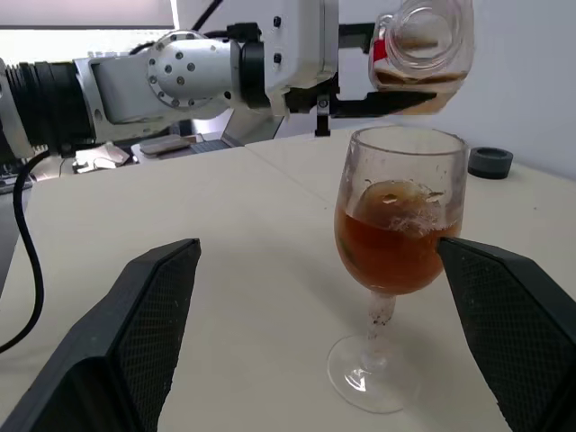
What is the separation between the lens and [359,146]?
7.13 inches

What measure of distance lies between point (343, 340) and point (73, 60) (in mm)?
293

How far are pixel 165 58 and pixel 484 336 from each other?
0.259 metres

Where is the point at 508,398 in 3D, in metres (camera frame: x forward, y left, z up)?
(0.071, -0.045, -0.036)

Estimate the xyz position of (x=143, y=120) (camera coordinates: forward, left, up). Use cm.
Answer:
(27.1, 10.9, 7.4)

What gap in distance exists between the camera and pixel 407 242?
0.177 m

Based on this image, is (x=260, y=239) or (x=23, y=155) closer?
(x=23, y=155)

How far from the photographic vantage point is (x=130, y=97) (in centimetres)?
26.0

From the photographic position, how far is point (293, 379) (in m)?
0.258

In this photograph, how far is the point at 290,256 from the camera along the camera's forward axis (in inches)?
15.49

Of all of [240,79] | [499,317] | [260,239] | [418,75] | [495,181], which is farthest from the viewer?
[495,181]

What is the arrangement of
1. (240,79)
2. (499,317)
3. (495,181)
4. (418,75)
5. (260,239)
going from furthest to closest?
(495,181), (260,239), (240,79), (418,75), (499,317)

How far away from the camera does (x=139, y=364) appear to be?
63 mm

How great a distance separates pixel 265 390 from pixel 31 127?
244mm

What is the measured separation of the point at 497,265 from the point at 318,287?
277mm

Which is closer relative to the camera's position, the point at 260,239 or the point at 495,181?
the point at 260,239

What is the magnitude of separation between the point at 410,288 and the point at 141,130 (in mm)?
230

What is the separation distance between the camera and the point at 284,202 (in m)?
0.515

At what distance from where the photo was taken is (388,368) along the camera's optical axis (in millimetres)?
265

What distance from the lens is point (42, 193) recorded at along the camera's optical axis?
55.4cm

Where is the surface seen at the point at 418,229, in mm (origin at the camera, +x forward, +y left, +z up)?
(175, -65, -6)

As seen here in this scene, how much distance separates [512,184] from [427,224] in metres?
0.475

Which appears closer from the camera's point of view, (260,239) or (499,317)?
(499,317)
